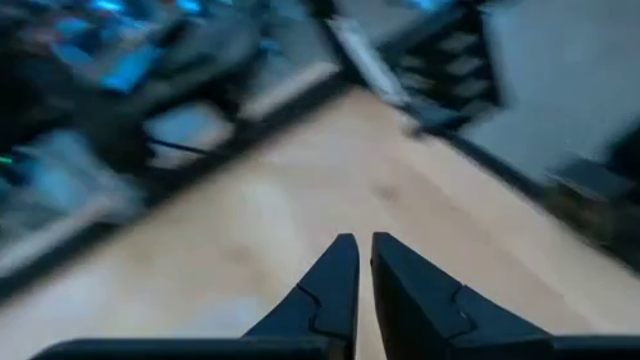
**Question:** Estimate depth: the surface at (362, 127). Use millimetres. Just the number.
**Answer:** 550

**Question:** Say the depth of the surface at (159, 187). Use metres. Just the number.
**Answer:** 0.652

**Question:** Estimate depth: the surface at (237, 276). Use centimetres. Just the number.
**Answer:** 43.8

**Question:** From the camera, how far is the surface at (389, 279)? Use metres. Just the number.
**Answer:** 0.086

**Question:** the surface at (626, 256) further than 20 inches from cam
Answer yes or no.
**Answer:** No

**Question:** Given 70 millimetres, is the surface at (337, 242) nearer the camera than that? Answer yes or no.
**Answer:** No

